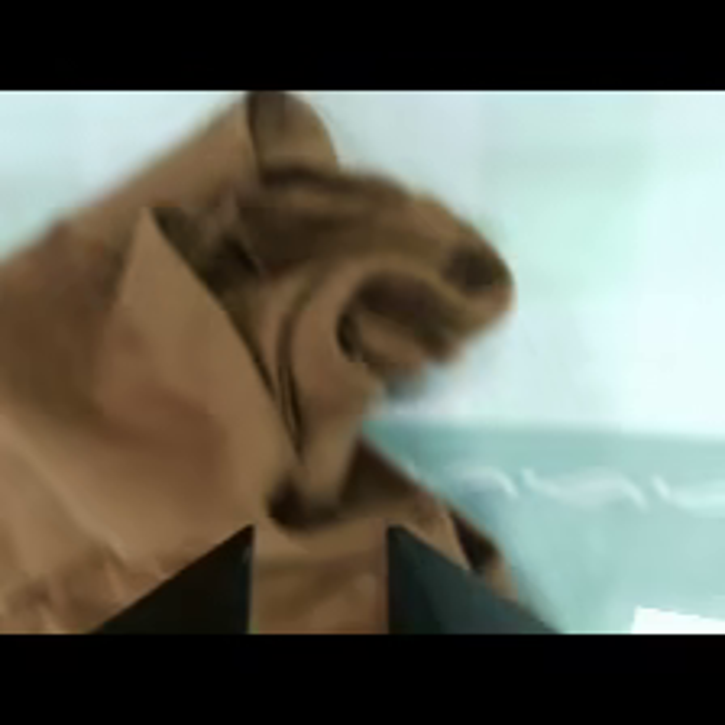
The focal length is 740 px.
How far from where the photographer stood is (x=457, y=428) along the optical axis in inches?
8.73

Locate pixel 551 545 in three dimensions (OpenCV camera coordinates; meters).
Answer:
(0.072, 0.043, 0.227)

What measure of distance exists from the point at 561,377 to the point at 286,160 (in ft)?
0.316

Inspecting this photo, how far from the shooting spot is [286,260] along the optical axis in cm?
20.6

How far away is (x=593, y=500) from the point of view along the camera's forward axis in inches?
8.55

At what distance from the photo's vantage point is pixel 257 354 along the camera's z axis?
0.206 meters

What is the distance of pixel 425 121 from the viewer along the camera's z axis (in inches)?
7.52

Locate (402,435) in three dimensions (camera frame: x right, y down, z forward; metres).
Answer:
(0.027, 0.010, 0.228)

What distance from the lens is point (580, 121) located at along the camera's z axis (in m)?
0.180

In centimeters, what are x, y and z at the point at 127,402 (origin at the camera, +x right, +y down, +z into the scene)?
(-5.6, 0.0, 22.2)

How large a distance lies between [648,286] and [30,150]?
18.5 cm

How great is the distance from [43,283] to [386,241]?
10.7 cm

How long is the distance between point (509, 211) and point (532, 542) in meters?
0.101

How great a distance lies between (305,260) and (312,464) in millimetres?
58

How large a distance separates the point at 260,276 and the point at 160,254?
0.029 meters

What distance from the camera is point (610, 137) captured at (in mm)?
179

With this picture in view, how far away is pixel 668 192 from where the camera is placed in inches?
7.08

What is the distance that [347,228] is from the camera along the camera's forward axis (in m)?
0.202
